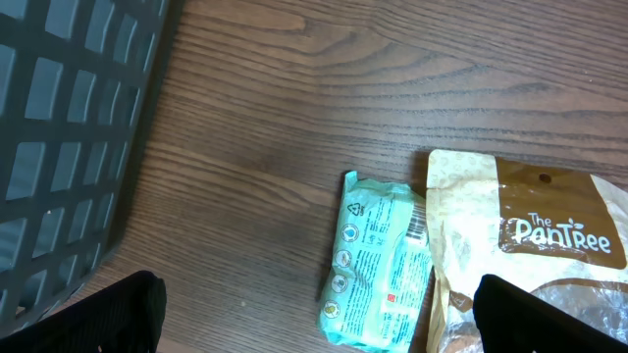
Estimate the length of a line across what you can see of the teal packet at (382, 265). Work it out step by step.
True size: about 6.8 cm
Edge pixels: (334, 256), (427, 275)
Apparent size = sqrt((427 - 334)^2 + (275 - 256)^2) = 95 px
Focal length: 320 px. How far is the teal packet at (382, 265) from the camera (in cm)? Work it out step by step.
Depth = focal length * true size / apparent size = 320 * 6.8 / 95 = 22.9 cm
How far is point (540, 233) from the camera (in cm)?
20.0
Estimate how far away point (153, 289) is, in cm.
9.5
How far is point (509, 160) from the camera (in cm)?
24.0
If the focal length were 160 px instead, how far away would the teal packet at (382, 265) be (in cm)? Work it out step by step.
Depth = focal length * true size / apparent size = 160 * 6.8 / 95 = 11.5 cm
